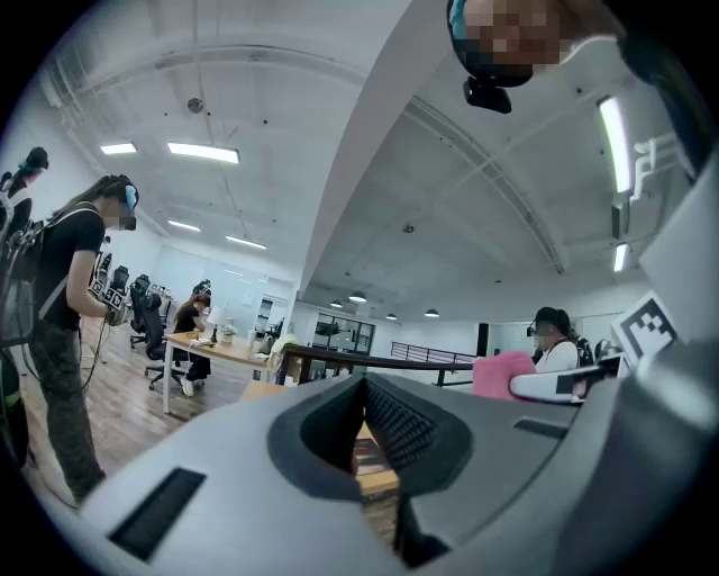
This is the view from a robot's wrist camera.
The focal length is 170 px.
1. Given 7 metres, is the spot at pixel (x=254, y=205) nearer the camera than that? Answer in JSON.
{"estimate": true}
2. Given 5 metres, is the spot at pixel (x=511, y=231) nearer the camera than that? Answer in JSON.
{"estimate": true}
3. Given 7 metres, is the spot at pixel (x=511, y=272) nearer the camera than that? Answer in JSON.
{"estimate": true}
